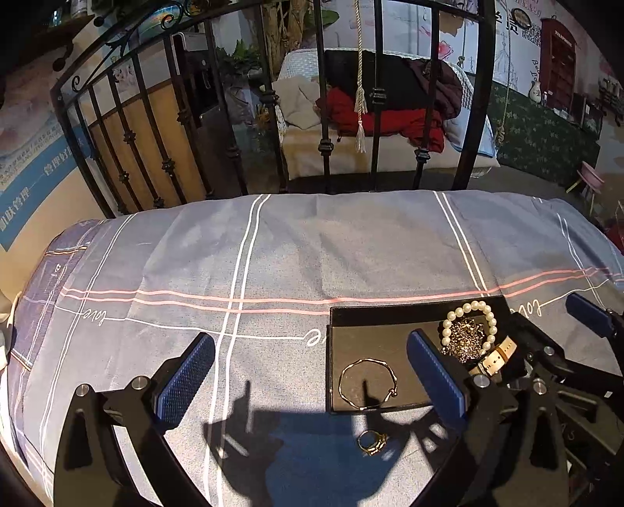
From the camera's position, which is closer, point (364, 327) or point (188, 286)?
point (364, 327)

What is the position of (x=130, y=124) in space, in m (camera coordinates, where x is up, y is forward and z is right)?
(0.404, 0.455, -0.527)

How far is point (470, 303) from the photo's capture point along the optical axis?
20.3 centimetres

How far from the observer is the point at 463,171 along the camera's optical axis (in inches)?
18.44

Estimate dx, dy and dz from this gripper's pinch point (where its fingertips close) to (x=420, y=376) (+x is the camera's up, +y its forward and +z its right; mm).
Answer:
(-17, -39, 50)

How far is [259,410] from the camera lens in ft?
0.608

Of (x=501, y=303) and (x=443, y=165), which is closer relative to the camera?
(x=501, y=303)

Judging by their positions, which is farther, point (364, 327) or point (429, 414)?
point (364, 327)

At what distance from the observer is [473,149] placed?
0.413m

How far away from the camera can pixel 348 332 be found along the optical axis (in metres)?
0.236

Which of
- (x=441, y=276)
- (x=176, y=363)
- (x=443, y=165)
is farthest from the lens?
(x=443, y=165)

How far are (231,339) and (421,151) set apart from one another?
1.710 feet

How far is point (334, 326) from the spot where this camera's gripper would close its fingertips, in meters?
0.115

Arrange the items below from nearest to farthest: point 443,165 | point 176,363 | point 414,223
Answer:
point 176,363
point 414,223
point 443,165

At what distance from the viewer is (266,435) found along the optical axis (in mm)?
170

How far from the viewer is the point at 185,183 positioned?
2.024 feet

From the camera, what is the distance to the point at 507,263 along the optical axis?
0.852ft

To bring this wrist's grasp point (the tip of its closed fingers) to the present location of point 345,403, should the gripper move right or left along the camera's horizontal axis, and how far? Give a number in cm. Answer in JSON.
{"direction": "right", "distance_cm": 3.2}

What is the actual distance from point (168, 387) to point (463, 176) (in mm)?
647

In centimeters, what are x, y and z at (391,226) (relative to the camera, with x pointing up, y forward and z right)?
(5.3, 32.4, 11.4)

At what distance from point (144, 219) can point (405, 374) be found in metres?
0.508

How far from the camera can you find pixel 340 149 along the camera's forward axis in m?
0.912

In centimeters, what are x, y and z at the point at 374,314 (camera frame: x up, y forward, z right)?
(-4.9, 22.1, 6.0)

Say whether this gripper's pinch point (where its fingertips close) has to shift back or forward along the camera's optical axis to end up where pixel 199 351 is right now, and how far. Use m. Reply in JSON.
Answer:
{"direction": "back", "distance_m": 0.035}

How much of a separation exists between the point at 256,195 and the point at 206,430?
35.4 cm

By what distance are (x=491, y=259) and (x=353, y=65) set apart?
1069 millimetres

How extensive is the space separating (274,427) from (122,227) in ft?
1.551
